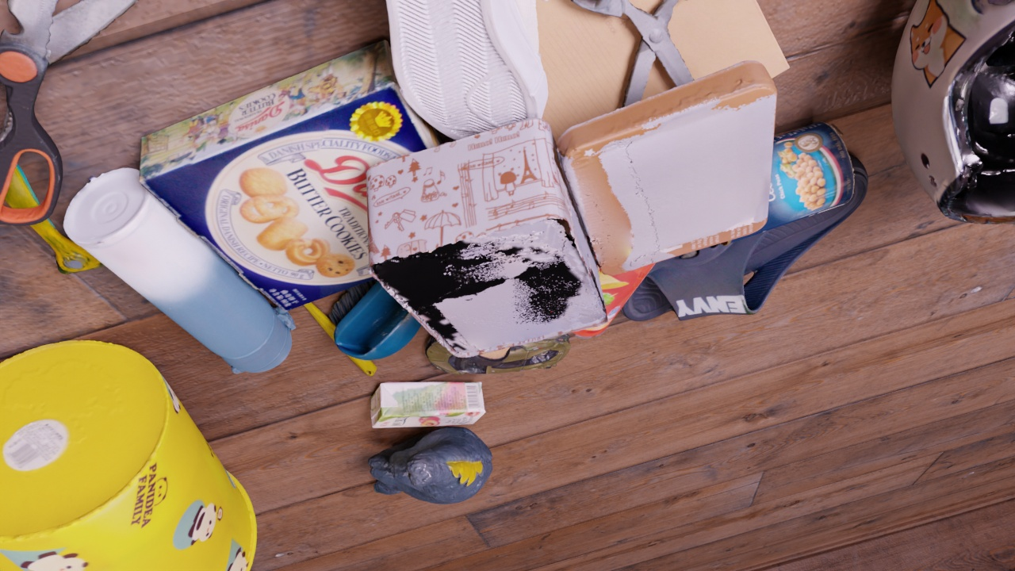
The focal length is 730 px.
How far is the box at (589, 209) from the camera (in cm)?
50.1
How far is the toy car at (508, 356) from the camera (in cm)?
78.1
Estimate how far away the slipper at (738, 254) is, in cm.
70.6
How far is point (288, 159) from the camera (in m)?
0.512
